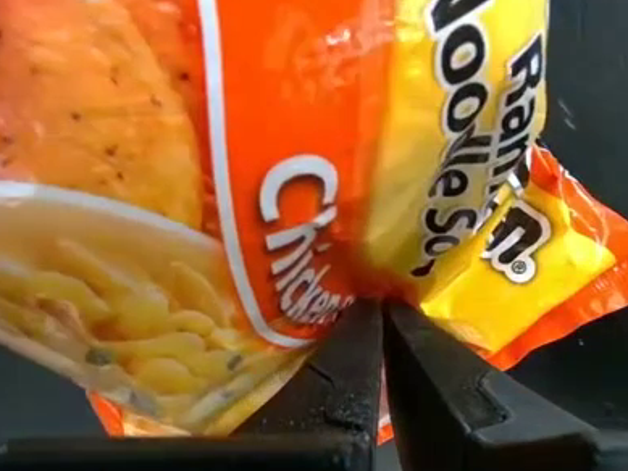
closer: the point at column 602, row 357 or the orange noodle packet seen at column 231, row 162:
orange noodle packet seen at column 231, row 162
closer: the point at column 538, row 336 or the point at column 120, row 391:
point at column 120, row 391
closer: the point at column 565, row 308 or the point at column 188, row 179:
point at column 188, row 179
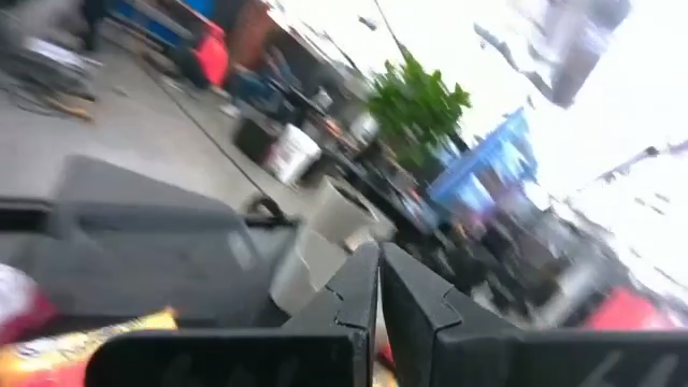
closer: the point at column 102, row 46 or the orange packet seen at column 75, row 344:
orange packet seen at column 75, row 344
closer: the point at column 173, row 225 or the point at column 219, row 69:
point at column 173, row 225
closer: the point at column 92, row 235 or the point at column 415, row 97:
point at column 92, row 235
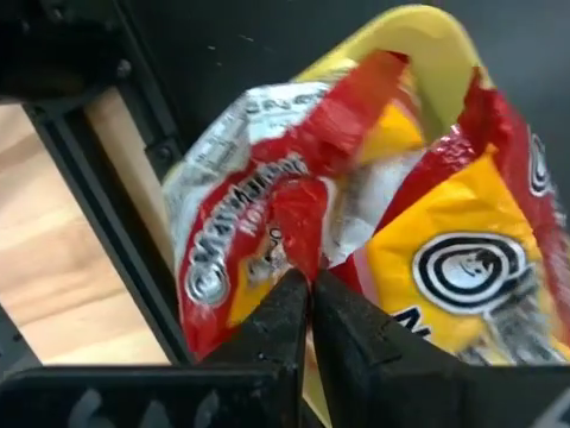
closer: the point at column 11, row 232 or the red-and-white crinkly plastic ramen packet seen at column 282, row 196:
red-and-white crinkly plastic ramen packet seen at column 282, row 196
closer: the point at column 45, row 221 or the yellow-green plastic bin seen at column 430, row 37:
yellow-green plastic bin seen at column 430, row 37
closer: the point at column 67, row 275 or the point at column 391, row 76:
point at column 391, row 76
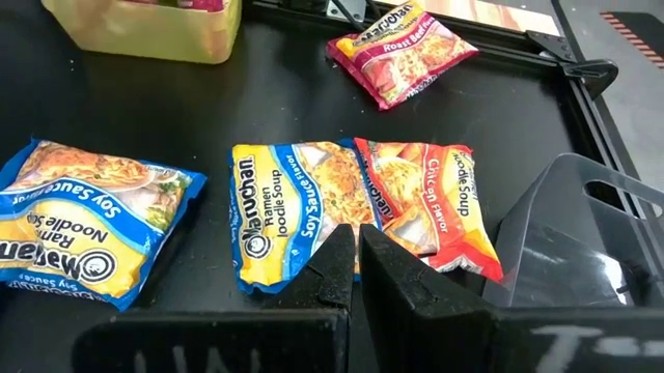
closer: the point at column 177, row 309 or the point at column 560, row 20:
point at column 177, row 309
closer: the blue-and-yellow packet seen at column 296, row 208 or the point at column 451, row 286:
point at column 451, row 286
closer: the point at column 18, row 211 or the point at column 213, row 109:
point at column 18, row 211
